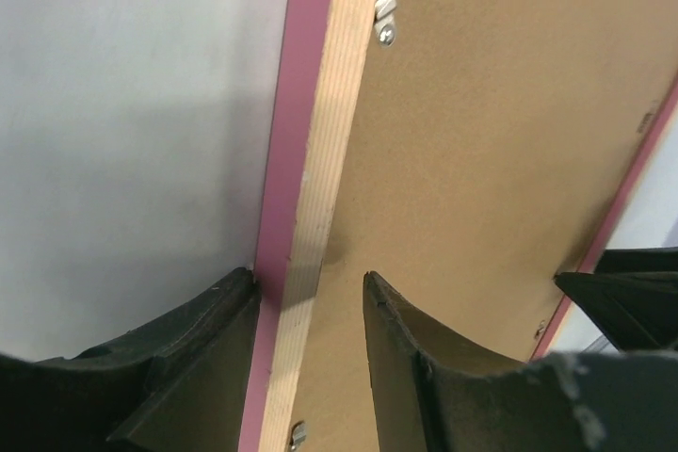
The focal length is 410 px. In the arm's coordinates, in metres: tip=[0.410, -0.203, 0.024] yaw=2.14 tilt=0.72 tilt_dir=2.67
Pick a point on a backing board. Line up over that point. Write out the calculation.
Backing board: pixel (490, 141)
Spot straight below the gripper: (307, 277)
Offset right in the picture ~ 0.114 m
Offset up in the picture ~ 0.027 m
Picture right, in the arm's axes = (cos(yaw), sin(yaw)) = (cos(2.14), sin(2.14)) = (-0.539, 0.842)
Picture up, in the arm's axes = (-sin(yaw), cos(yaw)) = (-0.842, -0.539)
Move = offset right * picture right + offset up * picture up = 0.114 * (-0.539, 0.842) + 0.027 * (-0.842, -0.539) = (-0.084, 0.081) m
Goal = tip + move = (0.410, -0.203) + (-0.084, 0.081) = (0.326, -0.122) m
Distance to move = sqrt((-0.084)**2 + 0.081**2) = 0.117 m
Lined up before the move (within 0.02 m)? 0.117 >= 0.02, so no
